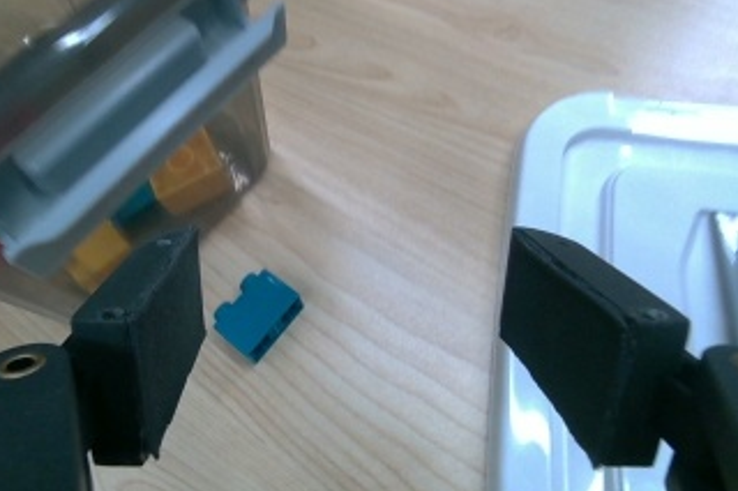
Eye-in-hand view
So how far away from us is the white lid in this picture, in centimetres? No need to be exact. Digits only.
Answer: 21
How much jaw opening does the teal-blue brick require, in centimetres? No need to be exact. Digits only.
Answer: 3
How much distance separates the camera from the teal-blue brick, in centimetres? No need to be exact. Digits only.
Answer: 20
